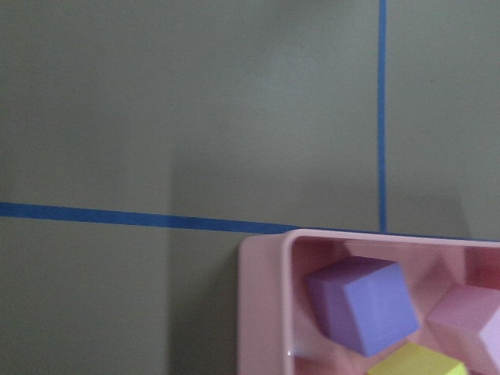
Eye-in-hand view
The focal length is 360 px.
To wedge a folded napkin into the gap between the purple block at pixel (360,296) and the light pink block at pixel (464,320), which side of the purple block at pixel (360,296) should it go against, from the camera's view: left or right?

right

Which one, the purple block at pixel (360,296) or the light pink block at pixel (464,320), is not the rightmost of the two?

the purple block

